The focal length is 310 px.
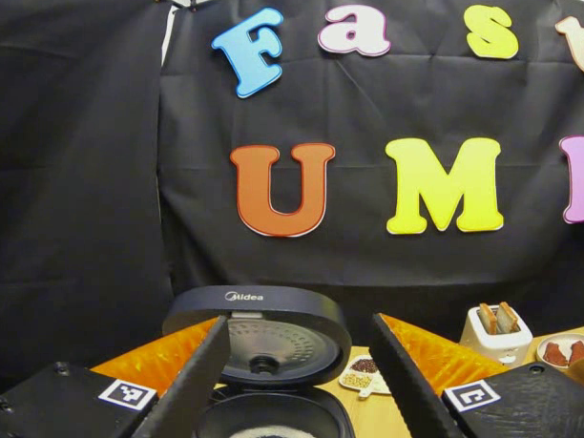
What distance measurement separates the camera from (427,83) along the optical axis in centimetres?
71.4

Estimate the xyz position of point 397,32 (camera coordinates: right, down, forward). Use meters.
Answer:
(0.311, -0.626, 0.710)

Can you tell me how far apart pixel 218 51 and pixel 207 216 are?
62.7cm

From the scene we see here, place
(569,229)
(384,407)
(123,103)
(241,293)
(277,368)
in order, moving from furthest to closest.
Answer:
(123,103) → (569,229) → (384,407) → (277,368) → (241,293)

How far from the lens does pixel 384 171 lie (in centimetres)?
78.4

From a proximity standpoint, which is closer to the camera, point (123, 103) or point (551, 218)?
point (551, 218)

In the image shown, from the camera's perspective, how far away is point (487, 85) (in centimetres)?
64.6

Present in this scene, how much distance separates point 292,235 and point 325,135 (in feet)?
1.09

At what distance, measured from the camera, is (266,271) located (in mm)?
887

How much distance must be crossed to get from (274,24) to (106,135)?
0.65m

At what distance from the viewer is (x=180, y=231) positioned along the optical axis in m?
0.95

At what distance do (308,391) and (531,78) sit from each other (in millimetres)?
1031

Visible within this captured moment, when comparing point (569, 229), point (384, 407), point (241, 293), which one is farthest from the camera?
point (569, 229)

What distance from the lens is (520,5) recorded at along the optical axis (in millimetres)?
534

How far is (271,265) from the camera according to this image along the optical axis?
88.3 centimetres

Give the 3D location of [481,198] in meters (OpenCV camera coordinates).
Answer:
(0.508, -0.050, 0.706)

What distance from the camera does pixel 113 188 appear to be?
2.545 ft

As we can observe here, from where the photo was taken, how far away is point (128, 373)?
85 mm

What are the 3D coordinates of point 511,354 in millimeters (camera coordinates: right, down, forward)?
(387, 296, 393)

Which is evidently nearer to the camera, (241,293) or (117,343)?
(241,293)

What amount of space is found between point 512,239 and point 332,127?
623mm

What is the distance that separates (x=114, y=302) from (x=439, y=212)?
38.66 inches
